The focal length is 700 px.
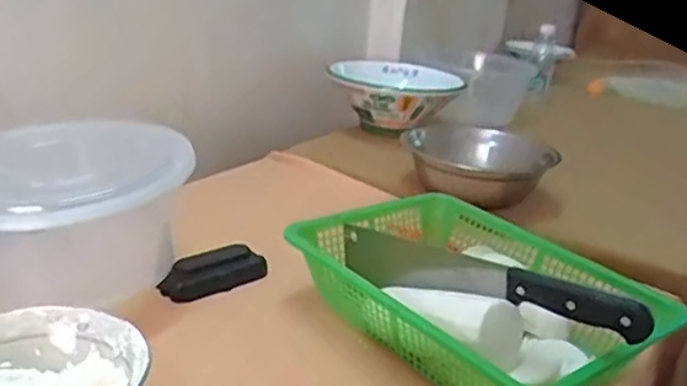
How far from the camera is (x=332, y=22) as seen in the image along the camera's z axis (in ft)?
4.732

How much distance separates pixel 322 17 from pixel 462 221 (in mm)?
802

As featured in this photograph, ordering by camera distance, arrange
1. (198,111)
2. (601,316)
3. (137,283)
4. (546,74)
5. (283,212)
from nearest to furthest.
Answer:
(601,316) → (137,283) → (283,212) → (198,111) → (546,74)

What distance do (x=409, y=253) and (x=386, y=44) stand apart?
2.799 feet

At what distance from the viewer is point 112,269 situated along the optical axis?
0.661 meters

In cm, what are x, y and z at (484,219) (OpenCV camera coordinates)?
(14.9, 2.8, 74.0)

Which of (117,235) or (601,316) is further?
(117,235)

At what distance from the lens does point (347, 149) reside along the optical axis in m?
1.042

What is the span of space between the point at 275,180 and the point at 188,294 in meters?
0.350

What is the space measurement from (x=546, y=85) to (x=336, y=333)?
112.6 cm

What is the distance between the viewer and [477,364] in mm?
489

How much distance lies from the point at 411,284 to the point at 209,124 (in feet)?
1.995

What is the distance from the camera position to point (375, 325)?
24.34 inches

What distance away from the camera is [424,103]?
1.095m

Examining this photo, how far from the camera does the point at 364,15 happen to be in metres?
1.378

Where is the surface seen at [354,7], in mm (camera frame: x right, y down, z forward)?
(22, -361, 1372)

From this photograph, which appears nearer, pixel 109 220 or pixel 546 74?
pixel 109 220

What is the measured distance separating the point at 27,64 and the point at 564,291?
1.968ft

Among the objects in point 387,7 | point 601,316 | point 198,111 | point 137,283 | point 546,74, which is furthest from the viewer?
point 546,74

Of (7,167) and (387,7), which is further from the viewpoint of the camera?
(387,7)

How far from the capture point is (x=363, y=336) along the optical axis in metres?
0.628

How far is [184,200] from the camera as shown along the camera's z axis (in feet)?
3.427

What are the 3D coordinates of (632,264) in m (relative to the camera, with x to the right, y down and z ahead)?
(0.325, 0.081, 0.791)
